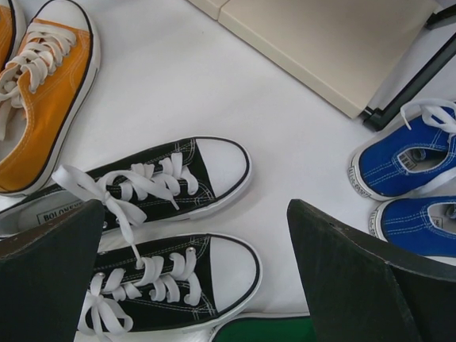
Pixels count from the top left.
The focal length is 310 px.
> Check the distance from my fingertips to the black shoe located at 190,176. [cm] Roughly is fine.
16
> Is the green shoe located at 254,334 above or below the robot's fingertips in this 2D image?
below
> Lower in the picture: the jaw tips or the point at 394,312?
the point at 394,312
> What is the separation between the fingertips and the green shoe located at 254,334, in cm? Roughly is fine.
19
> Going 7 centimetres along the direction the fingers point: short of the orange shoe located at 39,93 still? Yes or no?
yes
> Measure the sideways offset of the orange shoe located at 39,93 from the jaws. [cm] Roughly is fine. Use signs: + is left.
16
